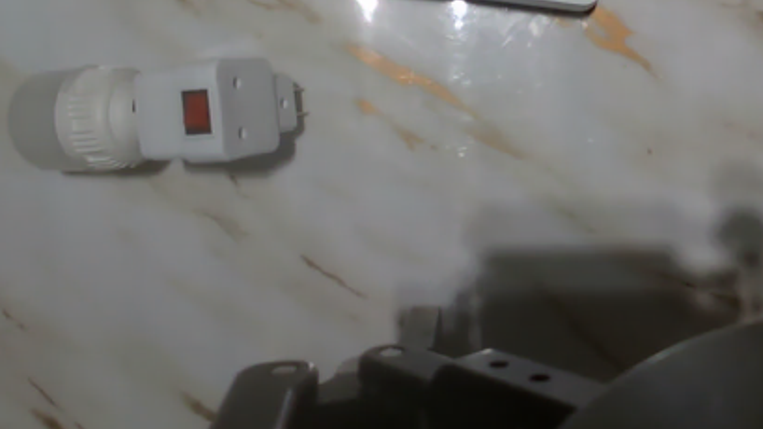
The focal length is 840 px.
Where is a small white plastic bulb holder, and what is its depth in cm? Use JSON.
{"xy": [101, 118], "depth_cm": 37.1}
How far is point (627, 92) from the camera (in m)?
0.427
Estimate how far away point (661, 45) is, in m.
0.426
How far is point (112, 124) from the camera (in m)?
0.372
